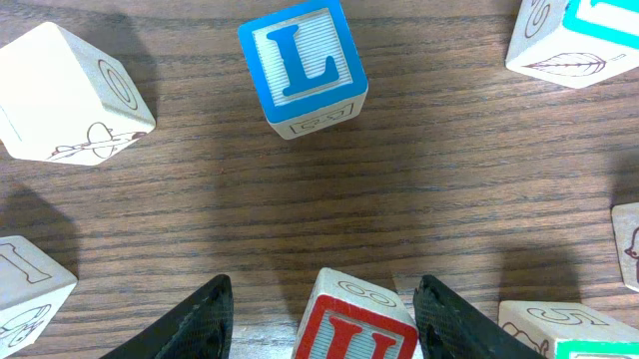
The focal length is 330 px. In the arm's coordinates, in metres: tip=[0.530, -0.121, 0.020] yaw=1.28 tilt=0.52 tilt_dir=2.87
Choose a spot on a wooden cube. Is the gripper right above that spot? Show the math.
Wooden cube: at (357, 324)
Spot straight below the gripper: (318, 294)
Error right in the picture ≈ 0.011 m
Error up in the picture ≈ -0.005 m
Picture right, in the arm's axes = (cos(yaw), sin(yaw)) = (cos(1.28), sin(1.28)) = (0.287, 0.958)
Picture up, in the arm's axes = (-sin(yaw), cos(yaw)) = (-0.958, 0.287)
Move = error right × picture right + error up × picture up = 0.011 × (0.287, 0.958) + (-0.005) × (-0.958, 0.287) = (0.008, 0.009) m
Goal = tip + move = (0.530, -0.121) + (0.008, 0.009) = (0.538, -0.112) m
Distance to move = √(0.008² + 0.009²) = 0.012 m
Lined up (within 0.02 m)? 0.012 < 0.02, so yes
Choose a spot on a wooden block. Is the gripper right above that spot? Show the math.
Wooden block: at (38, 283)
Spot straight below the gripper: (318, 294)
Error right in the picture ≈ -0.093 m
Error up in the picture ≈ 0.000 m
Picture right, in the arm's axes = (cos(yaw), sin(yaw)) = (cos(1.28), sin(1.28)) = (0.287, 0.958)
Picture up, in the arm's axes = (-sin(yaw), cos(yaw)) = (-0.958, 0.287)
Move = error right × picture right + error up × picture up = -0.093 × (0.287, 0.958) + 0.000 × (-0.958, 0.287) = (-0.027, -0.089) m
Goal = tip + move = (0.530, -0.121) + (-0.027, -0.089) = (0.503, -0.210) m
Distance to move = √((-0.027)² + (-0.089)²) = 0.093 m
Lined up (within 0.02 m)? 0.093 ≥ 0.02, so no
